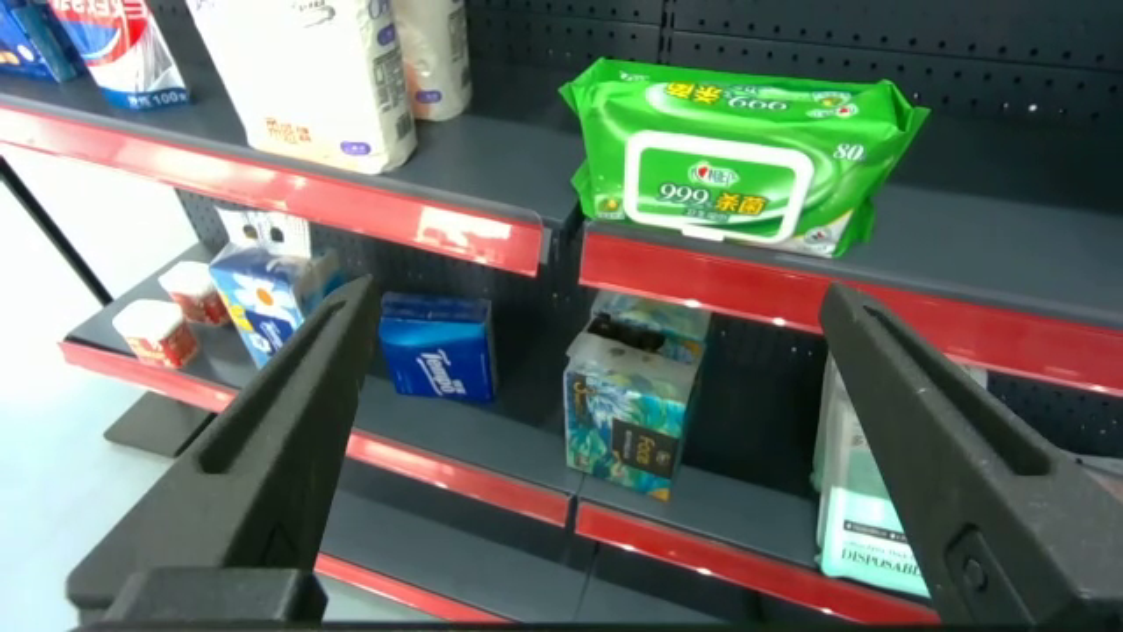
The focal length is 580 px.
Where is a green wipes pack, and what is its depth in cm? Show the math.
Location: (750, 158)
Endpoints: (587, 148), (890, 171)
Apparent size = sqrt((890 - 587)^2 + (171 - 148)^2) = 304 px
Actual size ≈ 18.6 cm
Distance from the camera = focal length * actual size / apparent size = 580 * 18.6 / 304 = 35.5 cm
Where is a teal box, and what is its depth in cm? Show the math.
Location: (629, 387)
Endpoints: (564, 397), (684, 432)
Apparent size = sqrt((684 - 564)^2 + (432 - 397)^2) = 125 px
Actual size ≈ 13.2 cm
Distance from the camera = focal length * actual size / apparent size = 580 * 13.2 / 125 = 61.2 cm
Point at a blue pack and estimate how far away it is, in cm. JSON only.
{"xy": [37, 50], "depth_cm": 59.8}
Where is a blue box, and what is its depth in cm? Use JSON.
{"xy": [434, 330], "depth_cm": 72.8}
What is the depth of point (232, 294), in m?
0.766
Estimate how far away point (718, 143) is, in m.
0.353
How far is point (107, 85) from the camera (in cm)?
55.6
